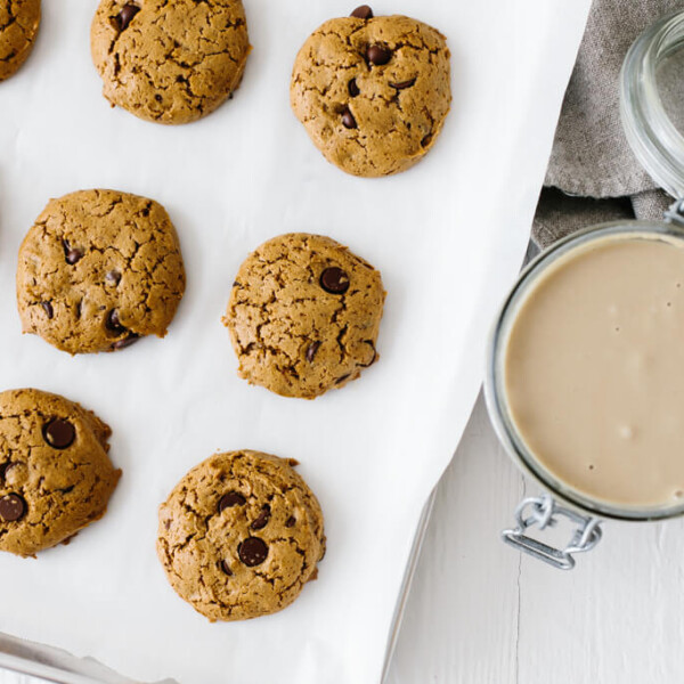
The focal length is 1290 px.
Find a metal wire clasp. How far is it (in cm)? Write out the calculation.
Location: (548, 519)
Edge pixels: (515, 521), (597, 543)
Apparent span = √((597 − 515)² + (543 − 521)²) = 85 px
Actual span ≈ 2.9 cm
Distance = focal length × actual span / apparent span = 1290 × 2.9 / 85 = 44.0 cm
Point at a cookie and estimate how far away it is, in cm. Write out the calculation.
Location: (239, 535)
Edge pixels: (196, 610), (287, 462)
Apparent span = √((287 − 196)² + (610 − 462)²) = 174 px
Actual span ≈ 6.4 cm
Distance = focal length × actual span / apparent span = 1290 × 6.4 / 174 = 47.4 cm
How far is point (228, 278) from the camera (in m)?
0.497
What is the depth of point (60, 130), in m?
0.507
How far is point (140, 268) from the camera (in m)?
0.488
